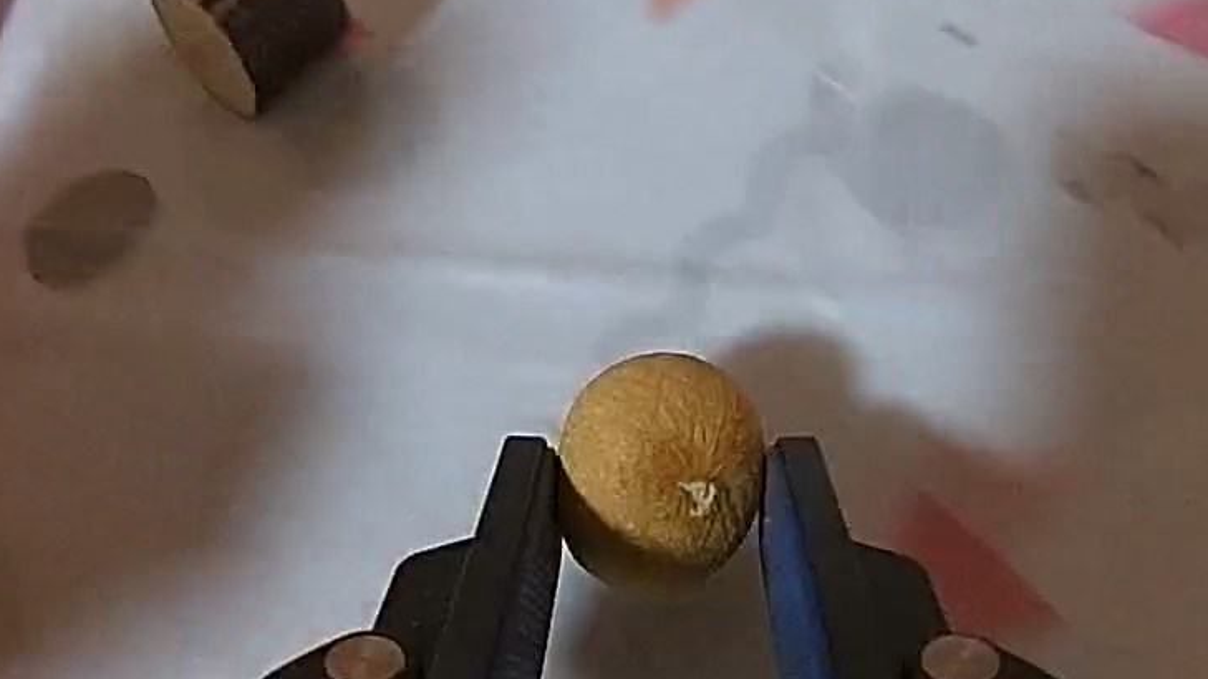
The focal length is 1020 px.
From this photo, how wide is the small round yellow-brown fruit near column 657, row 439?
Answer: Roughly 0.9 inches
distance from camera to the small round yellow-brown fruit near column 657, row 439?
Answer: Roughly 4.4 inches
